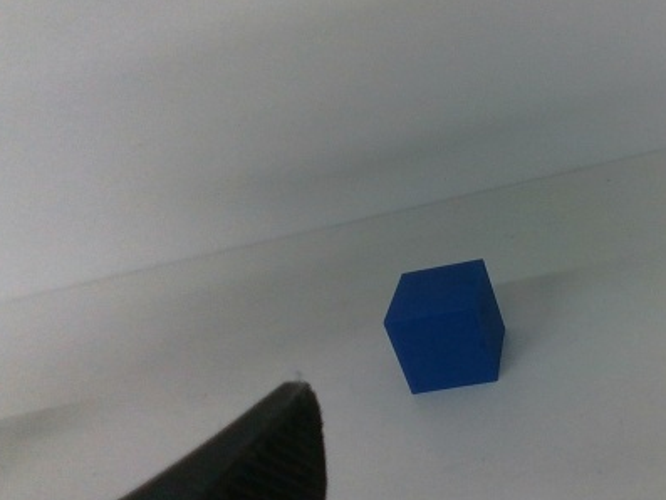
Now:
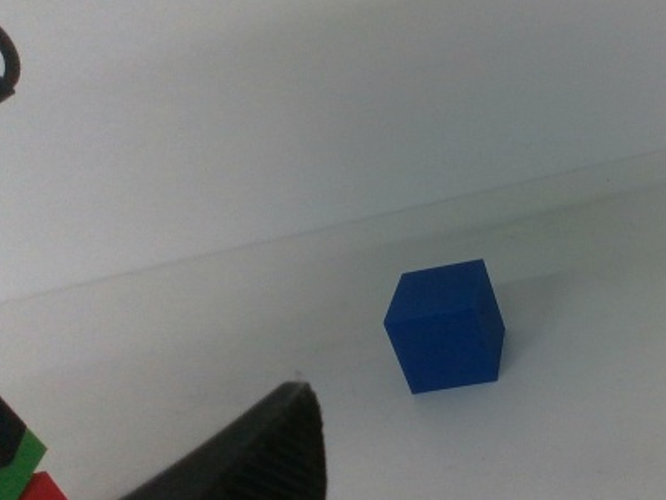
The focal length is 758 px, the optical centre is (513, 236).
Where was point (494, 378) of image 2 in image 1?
[494, 378]
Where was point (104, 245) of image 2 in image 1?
[103, 246]
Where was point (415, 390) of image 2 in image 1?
[415, 390]
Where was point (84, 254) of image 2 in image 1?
[83, 254]
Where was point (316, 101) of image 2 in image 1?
[315, 101]
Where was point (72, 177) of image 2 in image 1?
[71, 177]
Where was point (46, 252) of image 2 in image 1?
[45, 253]
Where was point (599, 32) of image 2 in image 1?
[599, 32]
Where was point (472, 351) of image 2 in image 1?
[472, 351]
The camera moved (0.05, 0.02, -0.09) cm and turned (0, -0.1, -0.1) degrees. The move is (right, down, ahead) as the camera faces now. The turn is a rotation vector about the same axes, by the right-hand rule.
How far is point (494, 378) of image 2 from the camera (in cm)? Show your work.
Match in image 1: (494, 378)
Lens distortion: small
With the camera's turn undone = (494, 378) rotated by (0, 0.1, 0.1) degrees = (495, 378)
Disparity in x = 495 - 494 = 1 px, too small to triangulate
Depth by eye: about 42.2 cm
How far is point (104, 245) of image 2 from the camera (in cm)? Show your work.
Match in image 1: (103, 246)
Lens distortion: small
With the camera's turn undone = (103, 246) rotated by (0, 0.1, 0.1) degrees = (105, 245)
Disparity in x = 105 - 104 = 1 px, too small to triangulate
Depth by eye: about 69.2 cm
